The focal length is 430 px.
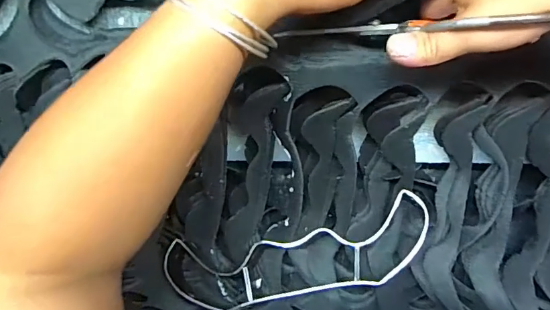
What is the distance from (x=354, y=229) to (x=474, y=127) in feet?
0.453

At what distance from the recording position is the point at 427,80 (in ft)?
1.071

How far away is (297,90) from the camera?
12.69 inches

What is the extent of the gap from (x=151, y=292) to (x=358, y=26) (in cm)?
31.0

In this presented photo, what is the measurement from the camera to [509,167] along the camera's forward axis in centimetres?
34.7

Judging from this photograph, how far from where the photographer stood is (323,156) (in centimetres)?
37.4

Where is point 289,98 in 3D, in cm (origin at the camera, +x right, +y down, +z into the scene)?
(1.2, -4.3, 32.7)

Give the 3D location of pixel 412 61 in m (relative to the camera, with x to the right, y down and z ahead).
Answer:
(0.085, -0.058, 0.260)

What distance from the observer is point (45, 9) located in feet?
1.465

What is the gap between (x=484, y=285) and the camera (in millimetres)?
336

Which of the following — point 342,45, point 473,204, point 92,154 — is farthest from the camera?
point 473,204

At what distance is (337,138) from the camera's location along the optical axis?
36.0 centimetres

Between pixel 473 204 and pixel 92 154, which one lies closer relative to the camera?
pixel 92 154

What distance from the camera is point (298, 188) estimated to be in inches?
15.17

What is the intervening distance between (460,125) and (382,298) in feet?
0.531

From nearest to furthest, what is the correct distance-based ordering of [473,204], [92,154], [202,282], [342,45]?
[92,154] < [342,45] < [473,204] < [202,282]

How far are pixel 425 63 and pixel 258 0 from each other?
0.112 m

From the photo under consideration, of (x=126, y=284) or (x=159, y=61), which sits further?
(x=126, y=284)

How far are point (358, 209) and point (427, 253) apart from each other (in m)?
0.073

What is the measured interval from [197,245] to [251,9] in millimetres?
265

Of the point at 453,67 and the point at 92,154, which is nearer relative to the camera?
the point at 92,154

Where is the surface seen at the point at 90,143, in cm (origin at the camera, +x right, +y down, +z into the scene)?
(-9.4, -0.6, 22.7)

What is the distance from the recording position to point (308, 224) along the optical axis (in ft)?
1.311
